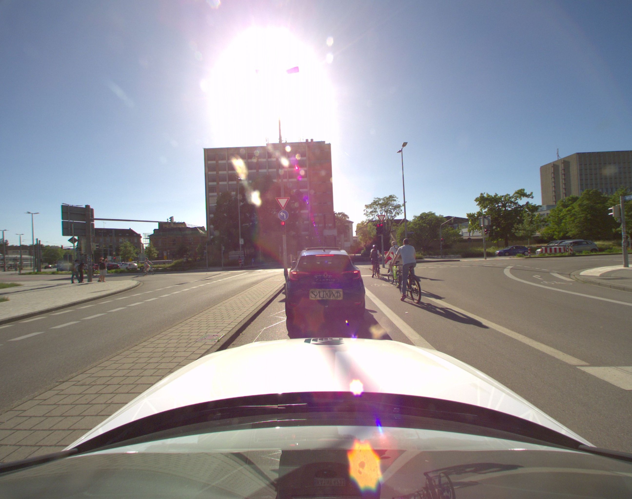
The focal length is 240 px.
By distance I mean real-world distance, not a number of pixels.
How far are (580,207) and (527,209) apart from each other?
52.0 feet

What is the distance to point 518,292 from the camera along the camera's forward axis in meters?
7.64

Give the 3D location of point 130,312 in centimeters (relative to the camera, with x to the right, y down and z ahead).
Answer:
(-531, 179, 662)

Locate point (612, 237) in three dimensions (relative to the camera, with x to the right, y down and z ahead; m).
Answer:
(56.38, -1.93, 45.68)

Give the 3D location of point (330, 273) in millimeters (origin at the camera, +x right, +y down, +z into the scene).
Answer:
(216, 535, 4971)

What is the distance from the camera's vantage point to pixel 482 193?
4585cm

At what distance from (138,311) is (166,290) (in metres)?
4.61

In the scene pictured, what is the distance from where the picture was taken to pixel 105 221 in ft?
66.8

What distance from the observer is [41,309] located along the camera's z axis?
24.9 ft

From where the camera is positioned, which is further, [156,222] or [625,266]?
[156,222]

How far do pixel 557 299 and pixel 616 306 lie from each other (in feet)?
3.48

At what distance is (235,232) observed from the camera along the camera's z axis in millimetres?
49871

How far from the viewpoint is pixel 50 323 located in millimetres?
6031

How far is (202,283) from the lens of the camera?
41.8 ft

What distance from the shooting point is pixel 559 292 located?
7.65 meters

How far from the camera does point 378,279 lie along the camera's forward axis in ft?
38.0

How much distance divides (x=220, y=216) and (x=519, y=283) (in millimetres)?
50868

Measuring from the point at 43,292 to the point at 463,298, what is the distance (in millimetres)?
20638

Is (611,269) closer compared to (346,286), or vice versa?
(346,286)

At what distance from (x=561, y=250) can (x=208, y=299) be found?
31412mm

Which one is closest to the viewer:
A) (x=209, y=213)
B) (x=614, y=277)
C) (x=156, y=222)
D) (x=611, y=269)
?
(x=614, y=277)

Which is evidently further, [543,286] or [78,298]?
[78,298]

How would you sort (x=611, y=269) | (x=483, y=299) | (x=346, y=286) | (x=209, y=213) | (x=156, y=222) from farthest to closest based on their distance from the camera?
(x=209, y=213), (x=156, y=222), (x=611, y=269), (x=483, y=299), (x=346, y=286)
